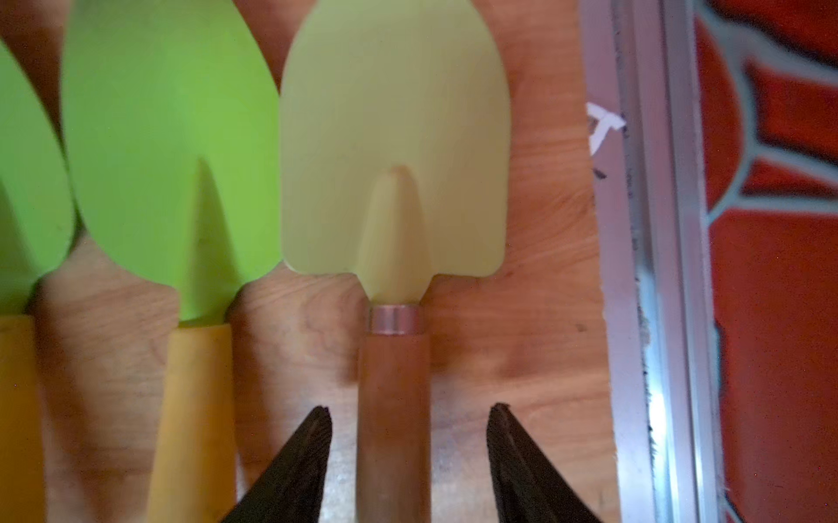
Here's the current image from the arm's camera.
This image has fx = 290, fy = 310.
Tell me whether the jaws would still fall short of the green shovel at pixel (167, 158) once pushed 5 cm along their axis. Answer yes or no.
no

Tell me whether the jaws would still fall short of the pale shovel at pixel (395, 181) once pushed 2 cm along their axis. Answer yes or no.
yes

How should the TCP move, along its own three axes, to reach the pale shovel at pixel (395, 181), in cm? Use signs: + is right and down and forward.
-1, -6, 3

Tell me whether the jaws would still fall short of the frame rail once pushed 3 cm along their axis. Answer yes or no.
yes

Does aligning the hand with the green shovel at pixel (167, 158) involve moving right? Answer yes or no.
no

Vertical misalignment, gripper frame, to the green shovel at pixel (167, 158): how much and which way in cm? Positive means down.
-7

